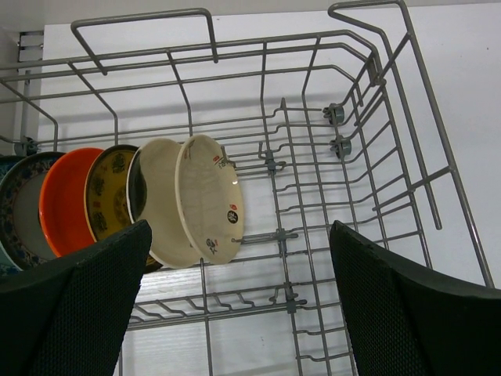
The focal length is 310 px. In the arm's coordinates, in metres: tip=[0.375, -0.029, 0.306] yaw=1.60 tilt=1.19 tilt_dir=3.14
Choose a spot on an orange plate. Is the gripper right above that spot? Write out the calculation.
Orange plate: at (63, 221)
Spot straight below the gripper: (231, 266)
Error right in the image ≈ -0.175 m
Error up in the image ≈ 0.036 m
Image right, in the arm's axes = (cos(yaw), sin(yaw)) = (cos(1.60), sin(1.60)) = (-0.029, 1.000)
Image up, in the arm's axes = (-sin(yaw), cos(yaw)) = (-1.000, -0.029)
Move = error right * image right + error up * image up = -0.175 * (-0.029, 1.000) + 0.036 * (-1.000, -0.029) = (-0.031, -0.176) m
New position = tip + move = (0.375, -0.029) + (-0.031, -0.176) = (0.344, -0.205) m
Length of the move = sqrt((-0.031)^2 + (-0.176)^2) = 0.179 m
Lined up (within 0.02 m)? 0.179 >= 0.02, so no
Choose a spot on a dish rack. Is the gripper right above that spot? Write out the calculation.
Dish rack: at (333, 156)
Spot straight below the gripper: (231, 266)
Error right in the image ≈ 0.152 m
Error up in the image ≈ 0.168 m
Image right, in the arm's axes = (cos(yaw), sin(yaw)) = (cos(1.60), sin(1.60)) = (-0.029, 1.000)
Image up, in the arm's axes = (-sin(yaw), cos(yaw)) = (-1.000, -0.029)
Move = error right * image right + error up * image up = 0.152 * (-0.029, 1.000) + 0.168 * (-1.000, -0.029) = (-0.172, 0.147) m
New position = tip + move = (0.375, -0.029) + (-0.172, 0.147) = (0.203, 0.118) m
Length of the move = sqrt((-0.172)^2 + 0.147^2) = 0.226 m
Lined up (within 0.02 m)? 0.226 >= 0.02, so no
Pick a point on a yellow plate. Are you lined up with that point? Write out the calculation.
Yellow plate: at (106, 213)
Spot straight below the gripper: (231, 266)
Error right in the image ≈ -0.136 m
Error up in the image ≈ 0.046 m
Image right, in the arm's axes = (cos(yaw), sin(yaw)) = (cos(1.60), sin(1.60)) = (-0.029, 1.000)
Image up, in the arm's axes = (-sin(yaw), cos(yaw)) = (-1.000, -0.029)
Move = error right * image right + error up * image up = -0.136 * (-0.029, 1.000) + 0.046 * (-1.000, -0.029) = (-0.042, -0.137) m
New position = tip + move = (0.375, -0.029) + (-0.042, -0.137) = (0.333, -0.166) m
Length of the move = sqrt((-0.042)^2 + (-0.137)^2) = 0.143 m
Lined up (within 0.02 m)? 0.143 >= 0.02, so no
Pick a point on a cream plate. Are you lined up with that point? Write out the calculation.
Cream plate: at (150, 178)
Spot straight below the gripper: (231, 266)
Error right in the image ≈ -0.093 m
Error up in the image ≈ 0.088 m
Image right, in the arm's axes = (cos(yaw), sin(yaw)) = (cos(1.60), sin(1.60)) = (-0.029, 1.000)
Image up, in the arm's axes = (-sin(yaw), cos(yaw)) = (-1.000, -0.029)
Move = error right * image right + error up * image up = -0.093 * (-0.029, 1.000) + 0.088 * (-1.000, -0.029) = (-0.085, -0.096) m
New position = tip + move = (0.375, -0.029) + (-0.085, -0.096) = (0.290, -0.125) m
Length of the move = sqrt((-0.085)^2 + (-0.096)^2) = 0.128 m
Lined up (within 0.02 m)? 0.128 >= 0.02, so no
